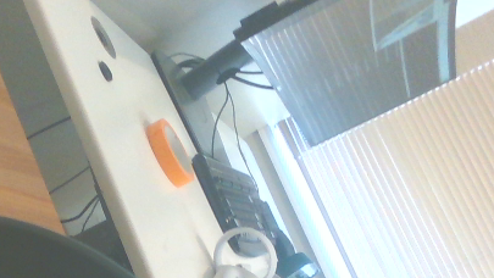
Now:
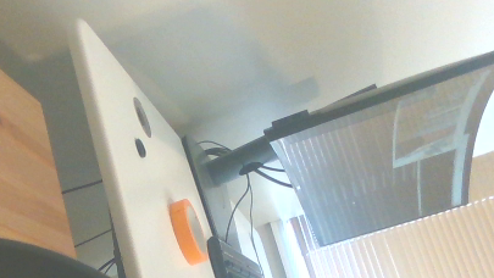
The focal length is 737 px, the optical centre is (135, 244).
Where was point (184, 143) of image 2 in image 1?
[154, 59]
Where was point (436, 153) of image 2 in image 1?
[417, 28]
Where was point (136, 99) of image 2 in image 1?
[93, 18]
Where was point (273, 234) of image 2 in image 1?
[262, 141]
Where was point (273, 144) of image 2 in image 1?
[245, 44]
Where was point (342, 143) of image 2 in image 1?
[318, 33]
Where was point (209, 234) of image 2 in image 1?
[193, 152]
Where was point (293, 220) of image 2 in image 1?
[280, 123]
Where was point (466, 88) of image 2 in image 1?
out of view
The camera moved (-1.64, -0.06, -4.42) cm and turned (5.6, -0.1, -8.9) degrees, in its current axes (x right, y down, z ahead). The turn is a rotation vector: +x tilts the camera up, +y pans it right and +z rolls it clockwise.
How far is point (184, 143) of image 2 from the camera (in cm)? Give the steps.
In image 1: (154, 59)
Lens distortion: small
Corrected for the turn = (154, 59) rotated by (-5.6, 0.1, 8.9) degrees = (177, 139)
Parallax in x = 177 - 184 = -7 px, too small to triangulate
Estimated depth ≈ 151.6 cm
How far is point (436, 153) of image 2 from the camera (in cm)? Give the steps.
In image 1: (417, 28)
Lens distortion: small
Corrected for the turn = (417, 28) rotated by (-5.6, 0.1, 8.9) degrees = (437, 149)
Parallax in y = 149 - 153 = -4 px, too small to triangulate
Estimated depth ≈ 159.7 cm
